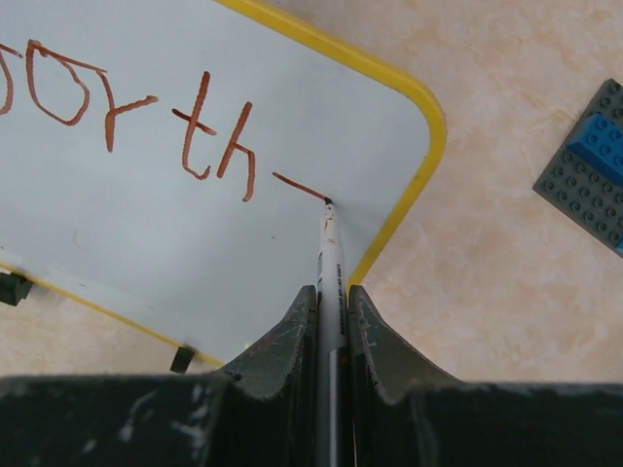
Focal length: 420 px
**From where this photo was taken, how far away is pixel (248, 187)? (Unit: millimetres)**
198

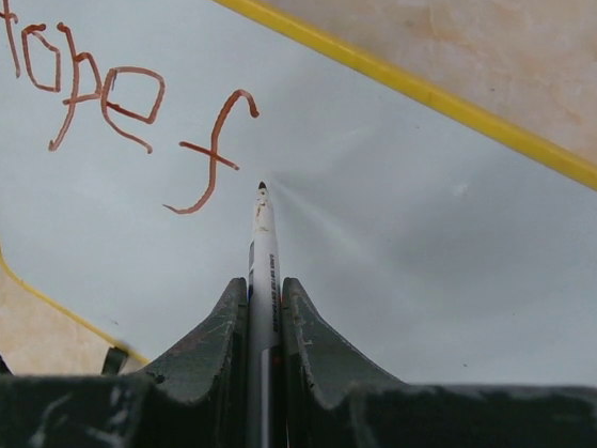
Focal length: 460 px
**From where this photo was taken, how far away is the white marker seen at (261, 248)? (Unit: millimetres)**
157

